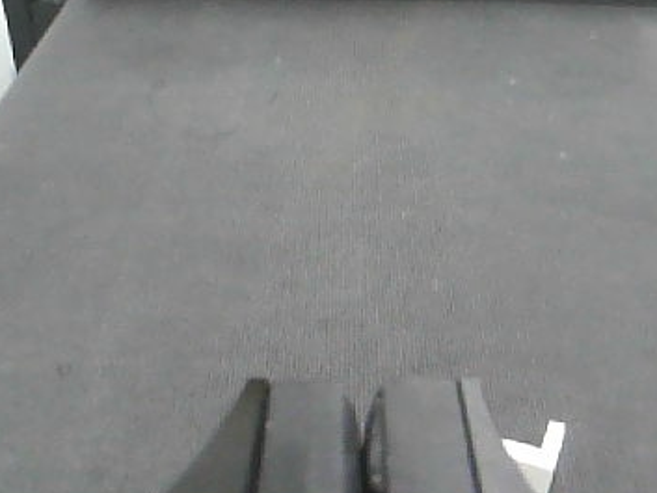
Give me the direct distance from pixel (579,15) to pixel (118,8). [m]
About 0.439 metres apart.
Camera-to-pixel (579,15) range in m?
0.860 metres or so.
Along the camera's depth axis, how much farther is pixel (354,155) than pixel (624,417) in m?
The gap is 0.194 metres.
